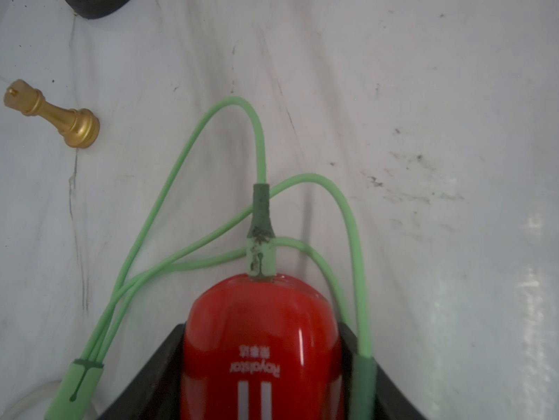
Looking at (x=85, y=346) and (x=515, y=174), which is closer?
(x=515, y=174)

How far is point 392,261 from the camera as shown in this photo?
0.338ft

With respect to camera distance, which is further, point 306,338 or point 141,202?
point 141,202

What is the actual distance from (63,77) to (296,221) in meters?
0.242

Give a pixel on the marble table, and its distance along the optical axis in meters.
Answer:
[476, 109], 0.106 meters

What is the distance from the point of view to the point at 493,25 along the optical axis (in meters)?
0.111

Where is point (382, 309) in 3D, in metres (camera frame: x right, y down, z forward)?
(0.042, 0.038, 0.100)

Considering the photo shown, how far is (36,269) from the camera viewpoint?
0.156 metres

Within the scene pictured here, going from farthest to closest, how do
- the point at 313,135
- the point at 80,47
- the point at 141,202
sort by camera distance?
the point at 80,47 → the point at 141,202 → the point at 313,135

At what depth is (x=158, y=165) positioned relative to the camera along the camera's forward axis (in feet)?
0.476

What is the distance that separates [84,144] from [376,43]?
0.201 m

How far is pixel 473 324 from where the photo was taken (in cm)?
9.3

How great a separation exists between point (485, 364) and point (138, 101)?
226mm

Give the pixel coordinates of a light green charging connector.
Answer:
(261, 254)

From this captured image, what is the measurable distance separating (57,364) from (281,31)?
23.3 cm

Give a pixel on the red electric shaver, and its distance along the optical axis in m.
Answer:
(263, 344), 0.067 m

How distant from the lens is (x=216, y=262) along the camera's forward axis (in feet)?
0.400

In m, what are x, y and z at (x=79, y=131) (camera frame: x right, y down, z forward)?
(-0.143, -0.053, 0.158)

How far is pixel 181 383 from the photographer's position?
0.074m

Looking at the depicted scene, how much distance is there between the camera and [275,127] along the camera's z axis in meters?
0.128
